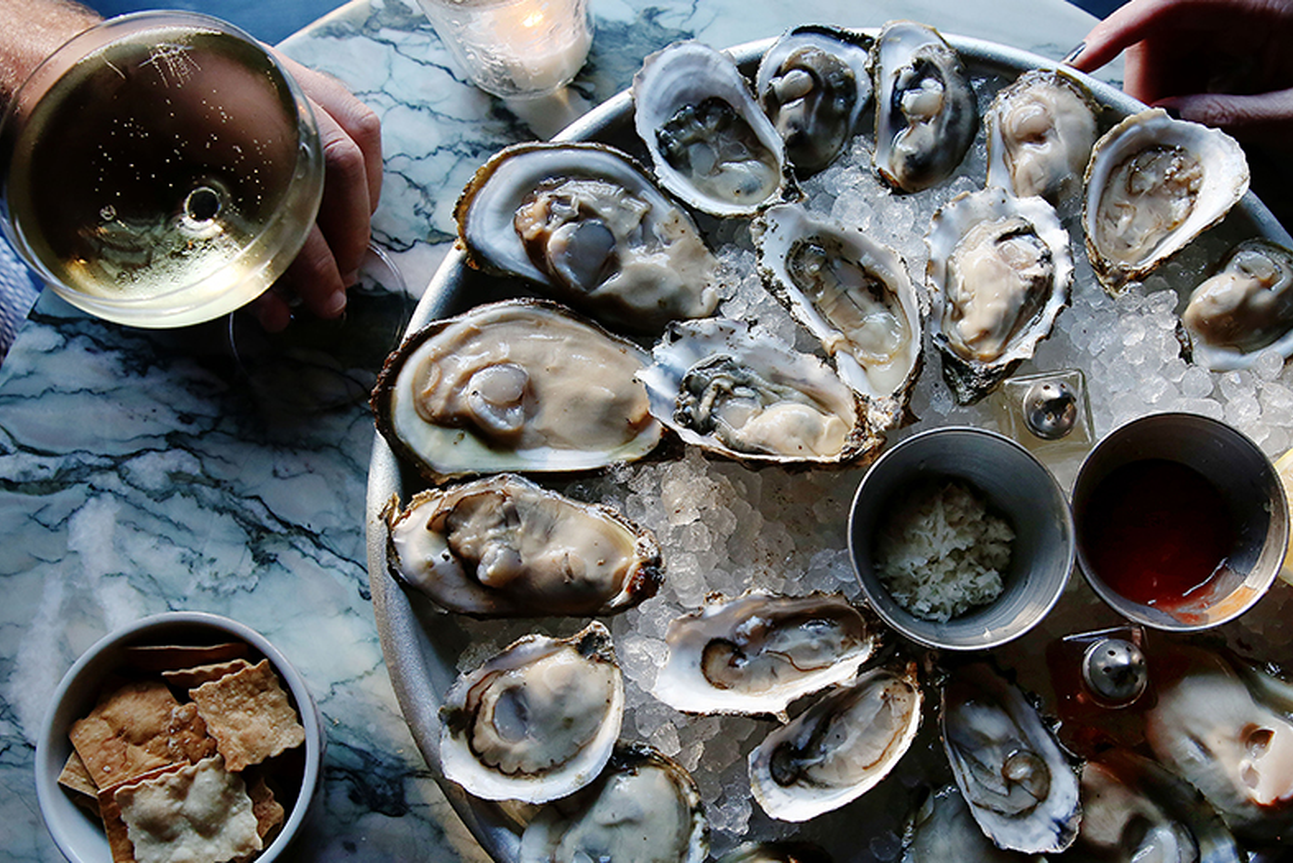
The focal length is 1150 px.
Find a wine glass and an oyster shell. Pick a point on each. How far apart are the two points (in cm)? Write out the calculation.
Wine glass: at (156, 171), depth ≈ 39.9 cm
Oyster shell: at (516, 395), depth ≈ 38.7 cm
Offset in the image plane ≈ 14.8 cm
Depth offset = 39.9 - 38.7 = 1.2 cm
Straight-line distance = √(offset in the image plane² + depth offset²) = √(14.8² + 1.2²) = 14.8 cm
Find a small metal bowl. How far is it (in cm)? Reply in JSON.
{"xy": [1003, 495], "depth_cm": 36.9}
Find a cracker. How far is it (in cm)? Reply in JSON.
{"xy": [138, 733], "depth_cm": 36.9}
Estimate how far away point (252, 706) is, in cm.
36.3
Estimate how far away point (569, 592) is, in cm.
37.6
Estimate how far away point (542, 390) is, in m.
0.393
